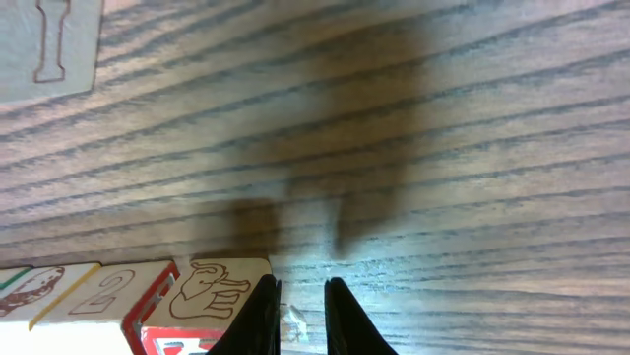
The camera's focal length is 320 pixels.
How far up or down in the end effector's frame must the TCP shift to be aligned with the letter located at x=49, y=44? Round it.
0.07 meters up
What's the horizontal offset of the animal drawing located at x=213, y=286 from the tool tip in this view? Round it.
0.03 meters to the left
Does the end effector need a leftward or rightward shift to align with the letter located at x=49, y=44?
left
